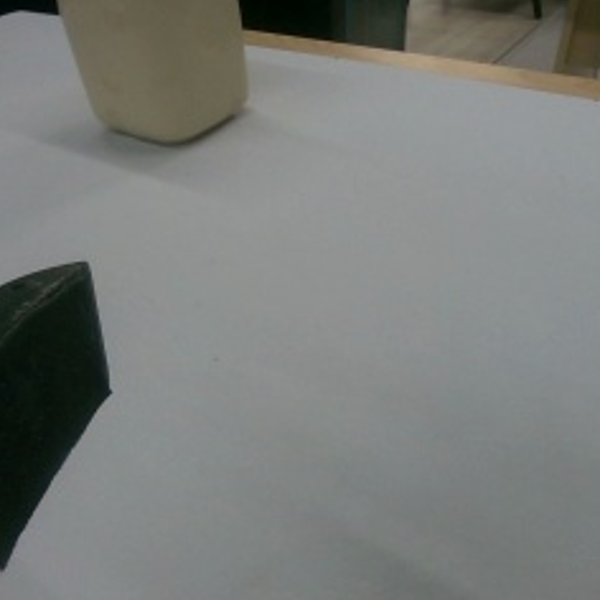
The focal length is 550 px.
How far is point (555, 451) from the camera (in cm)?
16.6
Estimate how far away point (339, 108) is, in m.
0.37
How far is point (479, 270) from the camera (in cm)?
23.4
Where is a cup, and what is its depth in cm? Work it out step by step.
Pixel: (161, 59)
Endpoints: (77, 67), (245, 67)
Size in pixels = 245 - 77 = 168 px
Real size: about 9.7 cm
Distance = focal length * real size / size in pixels = 550 * 9.7 / 168 = 31.8 cm
